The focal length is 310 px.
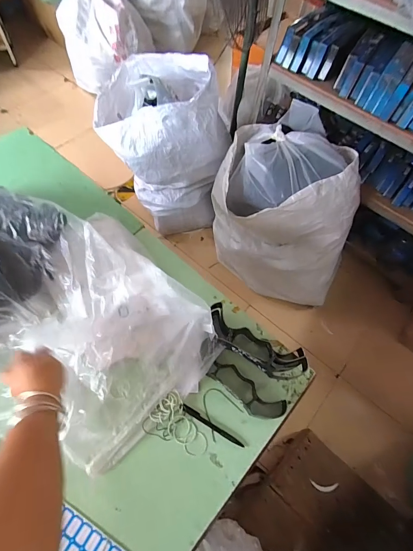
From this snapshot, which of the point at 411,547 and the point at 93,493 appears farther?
the point at 411,547

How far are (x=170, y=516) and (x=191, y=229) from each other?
1295 millimetres

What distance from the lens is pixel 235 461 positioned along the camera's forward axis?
561 mm

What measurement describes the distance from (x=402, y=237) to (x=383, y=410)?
2.401ft

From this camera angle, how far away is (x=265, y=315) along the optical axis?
150.2cm

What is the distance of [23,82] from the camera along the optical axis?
2.100m

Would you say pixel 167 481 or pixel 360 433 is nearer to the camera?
pixel 167 481

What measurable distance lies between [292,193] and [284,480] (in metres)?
1.010

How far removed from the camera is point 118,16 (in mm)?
1655

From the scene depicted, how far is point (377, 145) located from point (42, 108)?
1.946 metres

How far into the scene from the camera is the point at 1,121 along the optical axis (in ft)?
6.365

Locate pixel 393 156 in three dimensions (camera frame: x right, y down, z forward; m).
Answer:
(0.759, -0.483, 1.266)

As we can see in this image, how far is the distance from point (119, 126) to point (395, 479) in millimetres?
1750

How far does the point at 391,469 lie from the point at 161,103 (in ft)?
5.448

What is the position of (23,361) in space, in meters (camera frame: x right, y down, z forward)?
(-0.263, 0.123, 0.449)

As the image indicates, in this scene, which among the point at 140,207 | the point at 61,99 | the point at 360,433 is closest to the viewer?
the point at 360,433

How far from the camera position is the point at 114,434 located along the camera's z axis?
0.564 meters

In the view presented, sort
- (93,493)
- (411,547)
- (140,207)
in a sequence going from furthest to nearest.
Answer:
(140,207)
(411,547)
(93,493)

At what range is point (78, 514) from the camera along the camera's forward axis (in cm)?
50.7

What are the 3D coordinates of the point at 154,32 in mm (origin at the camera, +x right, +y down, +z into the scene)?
(-343, -1606, 2067)

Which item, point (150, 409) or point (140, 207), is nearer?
point (150, 409)

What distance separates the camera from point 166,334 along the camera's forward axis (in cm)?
63.6

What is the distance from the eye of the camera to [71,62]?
1.955 metres
